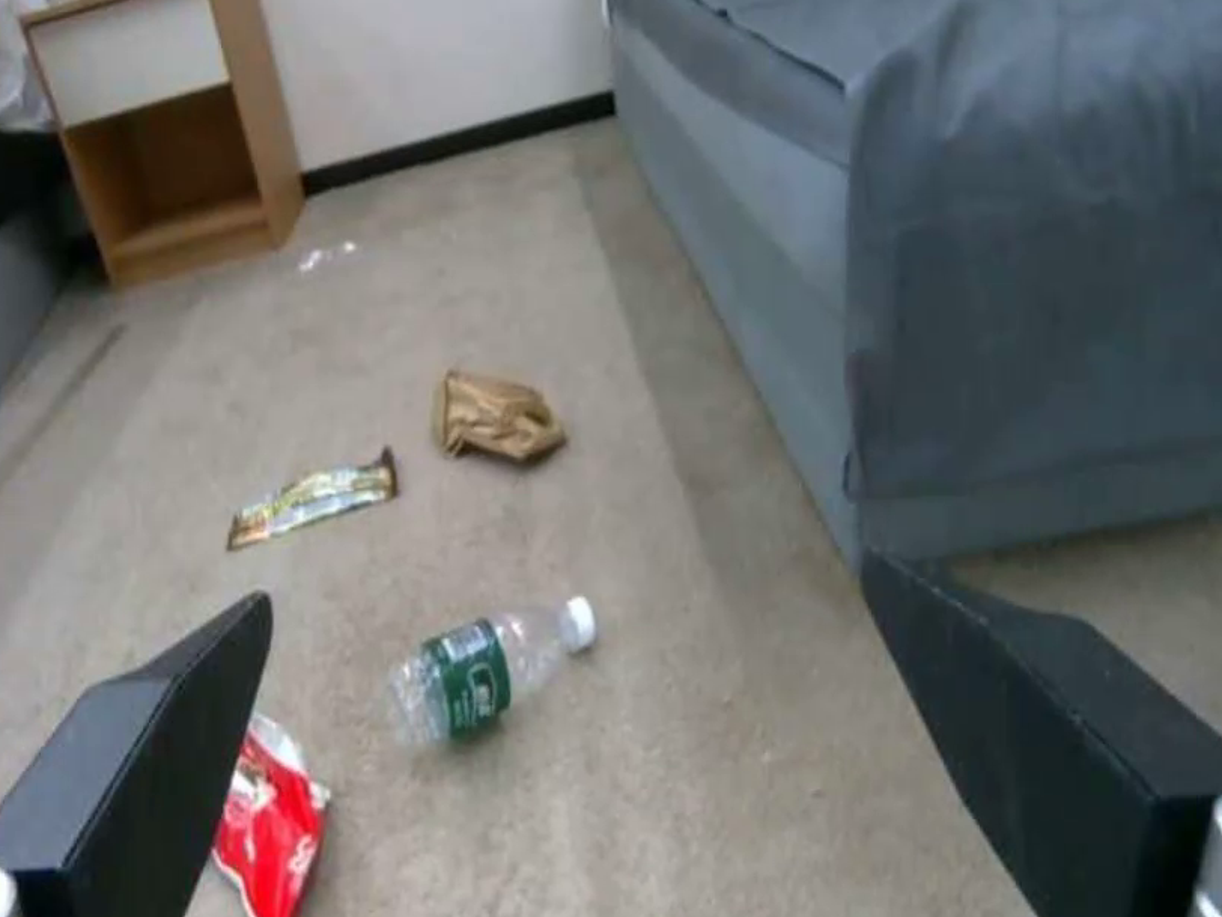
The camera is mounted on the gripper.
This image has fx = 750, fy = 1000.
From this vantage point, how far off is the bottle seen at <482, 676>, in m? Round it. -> 0.57 m
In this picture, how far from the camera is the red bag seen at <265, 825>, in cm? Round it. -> 52 cm
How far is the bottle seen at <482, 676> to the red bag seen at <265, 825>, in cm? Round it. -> 17 cm
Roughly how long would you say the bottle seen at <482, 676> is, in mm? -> 179 mm
